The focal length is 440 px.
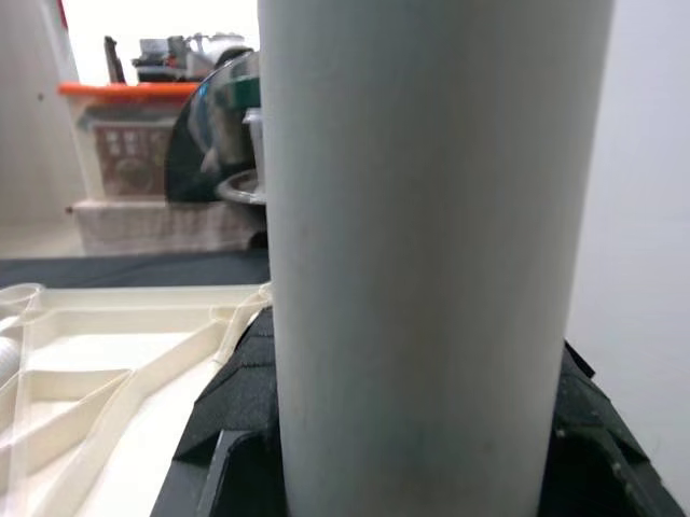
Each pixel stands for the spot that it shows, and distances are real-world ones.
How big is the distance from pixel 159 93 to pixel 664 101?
0.943 meters

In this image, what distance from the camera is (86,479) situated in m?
0.292

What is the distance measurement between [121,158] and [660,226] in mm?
1024

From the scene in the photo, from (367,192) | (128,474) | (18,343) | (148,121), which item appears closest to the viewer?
(367,192)

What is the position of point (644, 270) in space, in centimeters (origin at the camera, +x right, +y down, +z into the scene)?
(17.6, 0.8, 25.3)

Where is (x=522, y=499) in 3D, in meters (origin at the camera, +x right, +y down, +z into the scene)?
(0.025, 0.034, 0.060)

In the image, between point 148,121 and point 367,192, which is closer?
point 367,192

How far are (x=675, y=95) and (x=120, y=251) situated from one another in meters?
1.039

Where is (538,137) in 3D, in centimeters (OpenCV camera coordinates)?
(2.1, -1.3, 4.7)

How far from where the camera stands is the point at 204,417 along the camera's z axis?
0.214 feet

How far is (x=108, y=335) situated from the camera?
1.518 feet

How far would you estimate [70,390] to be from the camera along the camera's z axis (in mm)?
368

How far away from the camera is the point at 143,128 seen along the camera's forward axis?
0.959 meters

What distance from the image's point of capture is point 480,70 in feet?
0.142

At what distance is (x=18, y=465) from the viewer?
0.292 metres

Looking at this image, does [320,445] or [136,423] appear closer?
[320,445]

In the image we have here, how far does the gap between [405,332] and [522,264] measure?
0.052 feet

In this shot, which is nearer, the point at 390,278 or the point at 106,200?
the point at 390,278

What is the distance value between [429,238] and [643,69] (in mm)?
284

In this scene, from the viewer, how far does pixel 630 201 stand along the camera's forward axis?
263 mm

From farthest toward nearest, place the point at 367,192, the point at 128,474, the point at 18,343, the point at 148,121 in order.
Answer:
the point at 148,121 > the point at 18,343 > the point at 128,474 > the point at 367,192

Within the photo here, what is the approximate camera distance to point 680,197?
0.752ft

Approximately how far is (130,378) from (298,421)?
362mm
